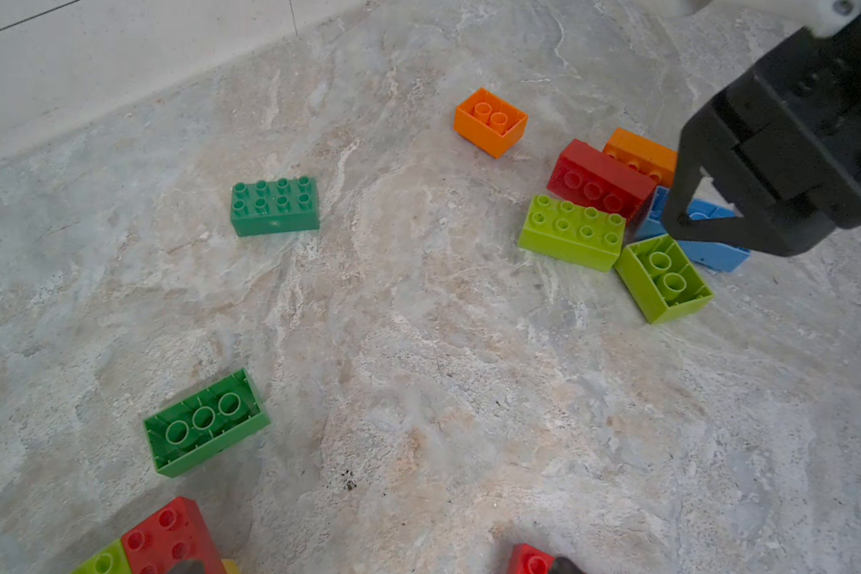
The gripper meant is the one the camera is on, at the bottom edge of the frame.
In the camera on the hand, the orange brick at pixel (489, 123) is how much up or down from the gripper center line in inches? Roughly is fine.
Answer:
Estimate: 3 in up.
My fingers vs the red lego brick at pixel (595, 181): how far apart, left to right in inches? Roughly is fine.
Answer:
Maybe 6 in right.
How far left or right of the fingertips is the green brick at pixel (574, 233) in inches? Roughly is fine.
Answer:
5 in right, roughly.
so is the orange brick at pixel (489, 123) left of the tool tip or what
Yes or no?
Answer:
No.
